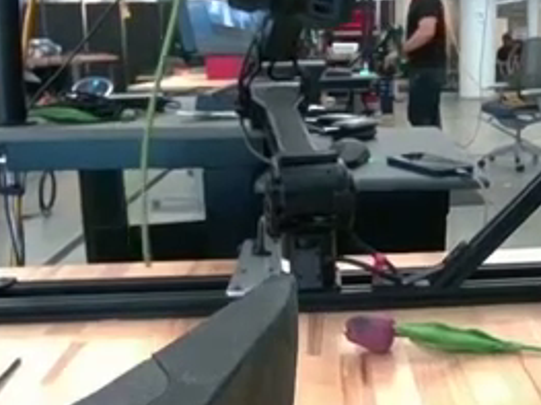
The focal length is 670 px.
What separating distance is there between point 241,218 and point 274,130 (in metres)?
0.354

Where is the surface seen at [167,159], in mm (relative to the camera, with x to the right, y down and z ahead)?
(-146, -64, 1010)

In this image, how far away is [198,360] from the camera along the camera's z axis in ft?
0.250

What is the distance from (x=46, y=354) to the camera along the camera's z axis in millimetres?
625

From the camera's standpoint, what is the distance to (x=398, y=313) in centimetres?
66.0

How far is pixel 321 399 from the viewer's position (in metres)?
0.516

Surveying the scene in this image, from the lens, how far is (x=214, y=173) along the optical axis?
3.437ft

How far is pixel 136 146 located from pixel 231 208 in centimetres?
16.8

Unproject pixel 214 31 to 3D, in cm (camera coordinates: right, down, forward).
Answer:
(-8.1, -26.2, 103.4)

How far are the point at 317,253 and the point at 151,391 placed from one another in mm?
612

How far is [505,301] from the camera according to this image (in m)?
0.660

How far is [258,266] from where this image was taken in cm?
75.6

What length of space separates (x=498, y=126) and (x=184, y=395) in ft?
16.086

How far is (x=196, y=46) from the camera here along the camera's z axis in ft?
3.324

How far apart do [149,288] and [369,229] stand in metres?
0.398

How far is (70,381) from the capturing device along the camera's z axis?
1.888ft

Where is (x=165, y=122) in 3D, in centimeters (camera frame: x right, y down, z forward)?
(-15.7, -12.4, 105.7)

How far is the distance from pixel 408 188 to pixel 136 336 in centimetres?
48.2
